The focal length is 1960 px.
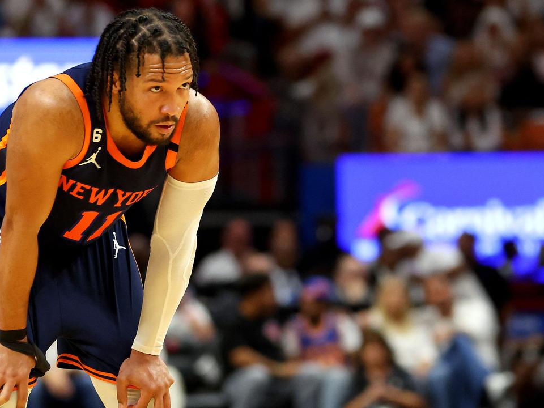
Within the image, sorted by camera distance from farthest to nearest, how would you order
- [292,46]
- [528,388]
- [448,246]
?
[292,46], [448,246], [528,388]

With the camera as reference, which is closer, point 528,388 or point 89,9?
point 528,388

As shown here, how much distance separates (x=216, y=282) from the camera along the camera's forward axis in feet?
54.4

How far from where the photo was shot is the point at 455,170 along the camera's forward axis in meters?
19.8

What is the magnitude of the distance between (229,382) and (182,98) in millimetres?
9042

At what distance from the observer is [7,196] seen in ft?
18.2

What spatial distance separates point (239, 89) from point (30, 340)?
1296 cm

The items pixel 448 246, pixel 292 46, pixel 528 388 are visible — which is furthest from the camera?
pixel 292 46

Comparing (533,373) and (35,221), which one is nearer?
(35,221)

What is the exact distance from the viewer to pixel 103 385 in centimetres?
652

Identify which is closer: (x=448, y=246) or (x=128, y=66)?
(x=128, y=66)

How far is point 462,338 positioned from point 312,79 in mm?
8264

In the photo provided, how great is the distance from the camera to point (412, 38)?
22587 millimetres

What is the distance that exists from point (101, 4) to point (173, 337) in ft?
22.8

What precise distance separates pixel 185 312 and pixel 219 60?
5.87 m

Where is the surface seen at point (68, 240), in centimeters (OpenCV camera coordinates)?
(-66, 12, 632)

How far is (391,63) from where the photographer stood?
22.0m

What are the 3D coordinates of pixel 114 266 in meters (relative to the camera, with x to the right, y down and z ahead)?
(-0.53, 0.21, 6.54)

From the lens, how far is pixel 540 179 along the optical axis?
1968 cm

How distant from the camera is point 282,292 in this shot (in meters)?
17.0

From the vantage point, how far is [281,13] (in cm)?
2422

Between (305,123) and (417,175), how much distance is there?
1391 mm

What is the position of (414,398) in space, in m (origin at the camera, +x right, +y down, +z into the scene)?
(1.02, 1.40, 14.03)
